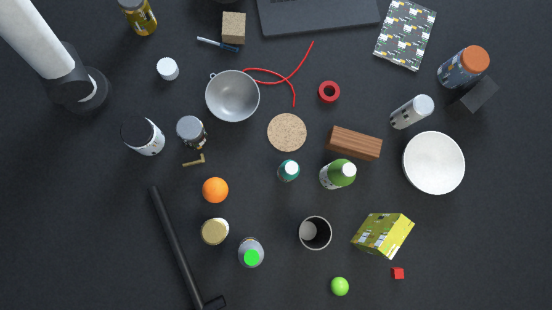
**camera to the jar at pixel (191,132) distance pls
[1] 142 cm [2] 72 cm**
2

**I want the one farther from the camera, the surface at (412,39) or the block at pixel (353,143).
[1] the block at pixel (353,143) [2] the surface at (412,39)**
2

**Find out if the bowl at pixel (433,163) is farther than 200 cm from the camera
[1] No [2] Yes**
1

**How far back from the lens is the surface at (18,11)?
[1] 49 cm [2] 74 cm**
1

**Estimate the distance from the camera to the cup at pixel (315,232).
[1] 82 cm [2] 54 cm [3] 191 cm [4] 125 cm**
1

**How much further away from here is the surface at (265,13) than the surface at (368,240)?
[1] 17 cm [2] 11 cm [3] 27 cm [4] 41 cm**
1

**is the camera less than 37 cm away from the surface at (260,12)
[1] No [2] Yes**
1

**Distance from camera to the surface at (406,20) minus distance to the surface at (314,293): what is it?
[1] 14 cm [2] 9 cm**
1

